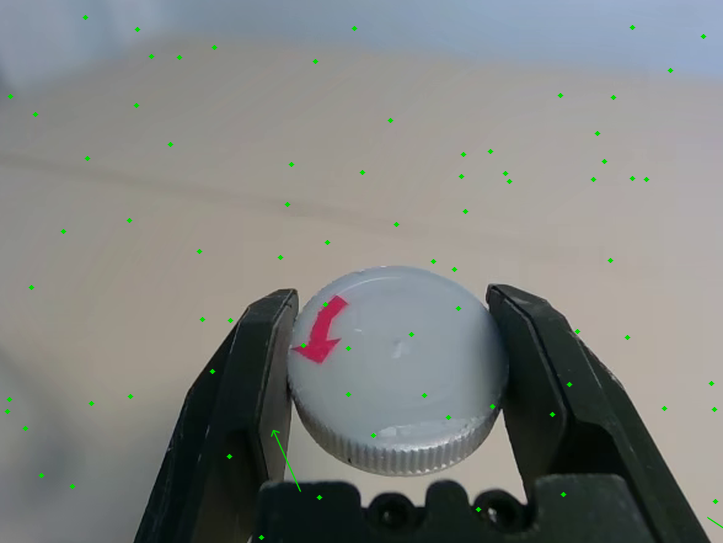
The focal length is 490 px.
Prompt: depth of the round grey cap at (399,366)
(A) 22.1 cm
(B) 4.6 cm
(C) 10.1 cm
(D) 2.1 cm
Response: (C) 10.1 cm

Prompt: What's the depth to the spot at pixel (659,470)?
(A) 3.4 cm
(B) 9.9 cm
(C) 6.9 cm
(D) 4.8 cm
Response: (C) 6.9 cm

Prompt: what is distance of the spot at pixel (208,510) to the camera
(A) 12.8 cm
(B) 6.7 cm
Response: (B) 6.7 cm

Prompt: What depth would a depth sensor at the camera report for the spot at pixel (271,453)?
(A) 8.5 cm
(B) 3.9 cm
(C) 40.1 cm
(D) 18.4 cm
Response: (A) 8.5 cm

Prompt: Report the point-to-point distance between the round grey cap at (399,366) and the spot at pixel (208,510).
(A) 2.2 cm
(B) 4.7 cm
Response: (B) 4.7 cm

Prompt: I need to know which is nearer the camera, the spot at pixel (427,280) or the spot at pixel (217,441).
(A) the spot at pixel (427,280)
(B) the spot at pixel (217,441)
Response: (B) the spot at pixel (217,441)

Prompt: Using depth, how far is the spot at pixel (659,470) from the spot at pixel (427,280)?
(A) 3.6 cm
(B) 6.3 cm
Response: (B) 6.3 cm

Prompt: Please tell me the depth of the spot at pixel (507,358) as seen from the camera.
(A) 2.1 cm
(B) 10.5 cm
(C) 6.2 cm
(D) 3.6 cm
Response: (B) 10.5 cm

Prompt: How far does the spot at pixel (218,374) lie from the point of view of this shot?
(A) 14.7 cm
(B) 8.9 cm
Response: (B) 8.9 cm

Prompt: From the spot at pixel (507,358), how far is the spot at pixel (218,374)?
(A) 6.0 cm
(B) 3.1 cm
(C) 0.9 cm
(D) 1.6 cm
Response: (A) 6.0 cm

